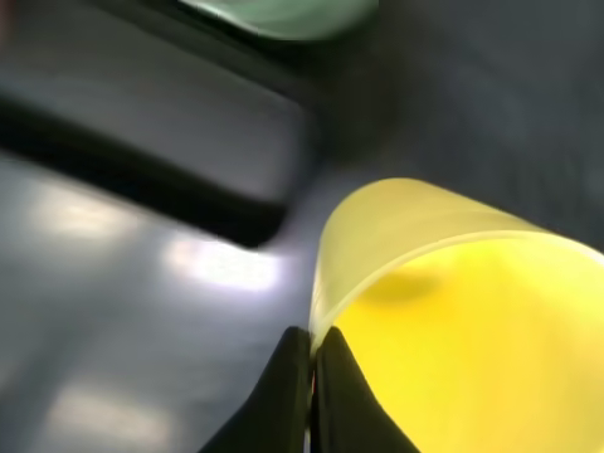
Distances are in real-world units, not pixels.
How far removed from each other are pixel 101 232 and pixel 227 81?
111 mm

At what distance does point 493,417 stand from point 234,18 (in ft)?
0.69

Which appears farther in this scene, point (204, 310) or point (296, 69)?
point (204, 310)

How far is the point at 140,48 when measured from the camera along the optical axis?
20.7 cm

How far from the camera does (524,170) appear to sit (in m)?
0.27

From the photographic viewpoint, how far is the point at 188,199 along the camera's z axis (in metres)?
0.23

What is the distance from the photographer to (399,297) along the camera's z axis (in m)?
0.17

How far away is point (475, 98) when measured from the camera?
0.25m

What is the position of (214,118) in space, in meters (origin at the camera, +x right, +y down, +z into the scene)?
(-0.048, -0.059, 0.223)

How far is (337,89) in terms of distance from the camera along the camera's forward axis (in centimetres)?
23.1

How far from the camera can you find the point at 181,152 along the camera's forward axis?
0.741 ft

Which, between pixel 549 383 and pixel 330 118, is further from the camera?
pixel 330 118

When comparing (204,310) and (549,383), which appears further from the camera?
(204,310)

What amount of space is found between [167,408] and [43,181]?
16.4cm

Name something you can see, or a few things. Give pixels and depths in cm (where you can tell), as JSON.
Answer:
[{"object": "dark cup tray", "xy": [149, 140], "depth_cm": 22.1}, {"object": "green cup", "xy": [287, 14]}]

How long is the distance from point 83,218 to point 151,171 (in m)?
0.05

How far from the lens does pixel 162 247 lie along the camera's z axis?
0.785 feet

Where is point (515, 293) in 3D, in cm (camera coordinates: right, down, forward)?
(7.1, 2.2, 13.6)
